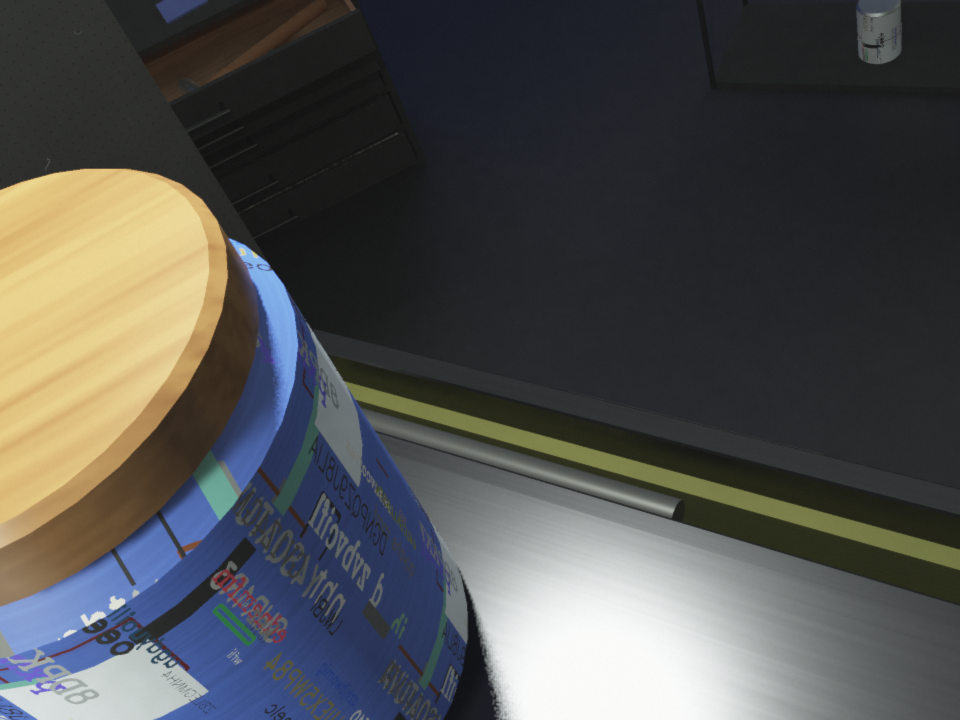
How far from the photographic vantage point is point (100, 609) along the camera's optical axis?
0.517 ft

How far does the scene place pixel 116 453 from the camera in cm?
15.0

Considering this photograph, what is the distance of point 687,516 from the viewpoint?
1.549 ft

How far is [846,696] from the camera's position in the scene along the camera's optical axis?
219mm

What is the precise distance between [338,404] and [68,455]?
5.3 centimetres

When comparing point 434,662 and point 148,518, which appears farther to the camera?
point 434,662

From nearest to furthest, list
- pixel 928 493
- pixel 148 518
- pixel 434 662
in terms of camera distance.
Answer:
pixel 148 518
pixel 434 662
pixel 928 493

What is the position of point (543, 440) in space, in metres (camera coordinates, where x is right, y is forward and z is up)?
(0.028, 0.493, -0.035)

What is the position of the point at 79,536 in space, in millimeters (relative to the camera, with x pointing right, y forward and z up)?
(-54, 151, -24)

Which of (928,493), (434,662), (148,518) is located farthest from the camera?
(928,493)

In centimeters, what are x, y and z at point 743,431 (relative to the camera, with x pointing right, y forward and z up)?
(38.6, 164.2, -10.5)

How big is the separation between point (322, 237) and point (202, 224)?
6.741 ft

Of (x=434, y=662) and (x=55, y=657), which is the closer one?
(x=55, y=657)

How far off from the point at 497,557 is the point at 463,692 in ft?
0.11

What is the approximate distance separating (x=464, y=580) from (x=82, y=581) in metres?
0.12

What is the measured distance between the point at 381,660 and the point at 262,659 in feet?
0.10

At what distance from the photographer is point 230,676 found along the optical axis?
0.589 feet

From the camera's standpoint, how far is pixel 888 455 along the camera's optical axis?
155.0 cm

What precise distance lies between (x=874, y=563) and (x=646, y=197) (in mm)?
1627

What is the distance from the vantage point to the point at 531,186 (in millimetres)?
2115

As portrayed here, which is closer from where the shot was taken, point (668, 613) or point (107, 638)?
point (107, 638)

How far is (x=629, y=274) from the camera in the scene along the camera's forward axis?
190.2cm

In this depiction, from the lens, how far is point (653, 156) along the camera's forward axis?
206.8 cm
